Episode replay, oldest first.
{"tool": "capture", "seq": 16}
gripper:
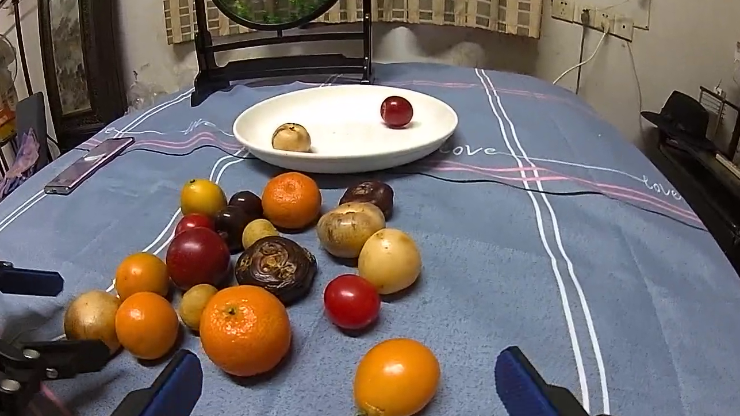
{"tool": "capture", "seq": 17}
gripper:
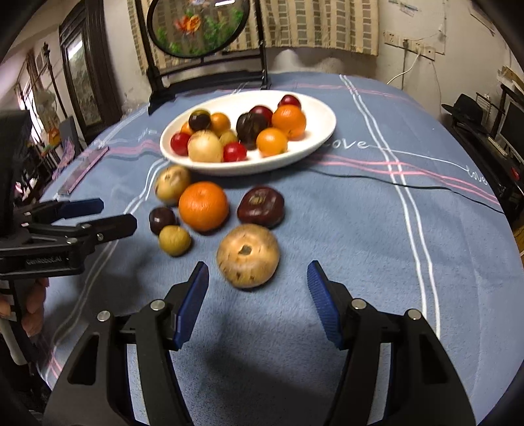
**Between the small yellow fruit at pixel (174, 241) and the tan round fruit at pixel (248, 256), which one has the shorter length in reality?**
small yellow fruit

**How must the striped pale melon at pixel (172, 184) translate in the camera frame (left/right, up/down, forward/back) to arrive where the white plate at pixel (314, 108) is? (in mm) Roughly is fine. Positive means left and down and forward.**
(-177, -138, 91)

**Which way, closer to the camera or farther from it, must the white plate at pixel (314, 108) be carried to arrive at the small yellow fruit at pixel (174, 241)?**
closer

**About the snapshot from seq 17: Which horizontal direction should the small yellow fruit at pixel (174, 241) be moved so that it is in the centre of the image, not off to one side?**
right

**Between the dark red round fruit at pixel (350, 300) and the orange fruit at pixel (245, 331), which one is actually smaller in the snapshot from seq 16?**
dark red round fruit

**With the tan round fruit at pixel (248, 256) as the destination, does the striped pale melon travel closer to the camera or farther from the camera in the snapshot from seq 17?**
closer

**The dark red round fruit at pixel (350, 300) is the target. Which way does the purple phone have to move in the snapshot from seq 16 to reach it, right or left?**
right

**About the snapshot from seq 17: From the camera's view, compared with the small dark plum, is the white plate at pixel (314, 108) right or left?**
right

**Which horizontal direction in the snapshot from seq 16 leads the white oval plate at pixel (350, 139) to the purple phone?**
left

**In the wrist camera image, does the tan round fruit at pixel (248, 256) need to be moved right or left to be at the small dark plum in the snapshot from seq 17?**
left

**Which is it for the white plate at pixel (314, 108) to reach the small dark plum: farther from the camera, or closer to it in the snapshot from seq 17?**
closer

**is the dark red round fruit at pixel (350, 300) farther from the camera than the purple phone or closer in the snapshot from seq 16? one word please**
closer

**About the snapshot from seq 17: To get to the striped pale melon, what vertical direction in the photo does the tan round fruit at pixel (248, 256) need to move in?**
up

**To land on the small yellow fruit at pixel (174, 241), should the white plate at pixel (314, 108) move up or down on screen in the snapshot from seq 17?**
down

